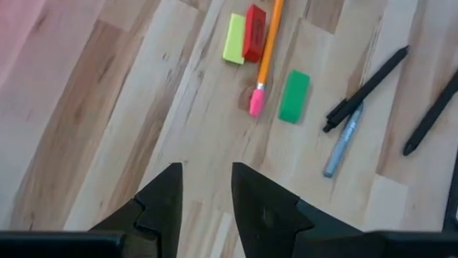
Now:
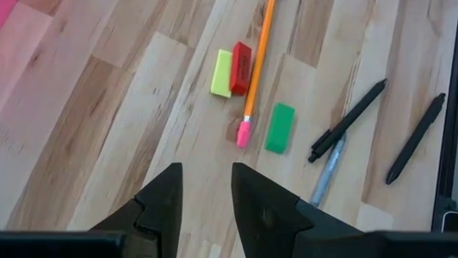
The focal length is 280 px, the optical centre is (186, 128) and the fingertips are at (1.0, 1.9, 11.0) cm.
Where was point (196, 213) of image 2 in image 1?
[208, 181]
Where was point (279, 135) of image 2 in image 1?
[293, 104]
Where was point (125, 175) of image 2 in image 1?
[135, 142]
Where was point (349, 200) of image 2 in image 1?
[363, 172]
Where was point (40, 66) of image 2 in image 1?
[45, 30]
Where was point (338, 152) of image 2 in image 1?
[355, 121]
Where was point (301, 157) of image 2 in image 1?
[316, 126]
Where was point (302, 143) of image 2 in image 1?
[317, 112]
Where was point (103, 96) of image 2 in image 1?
[112, 61]
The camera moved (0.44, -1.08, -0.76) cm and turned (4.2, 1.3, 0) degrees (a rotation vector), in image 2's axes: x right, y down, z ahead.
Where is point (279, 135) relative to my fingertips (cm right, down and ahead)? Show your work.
Same point in image 1: (293, 104)
Lens distortion: small, but there's too little parallax to triangulate reliably
Depth ≈ 28.0 cm
Right of the camera = (x − centre x) × depth / focal length = (279 − 186) × 28.0 / 280 = 9.3 cm
Down from the camera = (y − centre y) × depth / focal length = (135 − 128) × 28.0 / 280 = 0.7 cm
From the fingertips = (right, down, depth) − fingertips = (9.3, 0.7, 28.0) − (1.0, 1.9, 11.0) = (8.3, -1.2, 17.0) cm
Between the fingers? no
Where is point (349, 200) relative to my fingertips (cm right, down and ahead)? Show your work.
Same point in image 1: (363, 172)
Lens distortion: small
Corrected for the turn = (363, 172) rotated by (-4.2, -1.3, 0) degrees = (357, 193)
Disparity in x = 357 − 349 = 8 px, too small to triangulate
Depth ≈ 29.2 cm
Right of the camera ≈ 17.2 cm
Down from the camera ≈ 7.6 cm
From the fingertips = (right, down, depth) − fingertips = (17.2, 7.6, 29.2) − (1.0, 1.9, 11.0) = (16.2, 5.7, 18.2) cm
Between the fingers? no
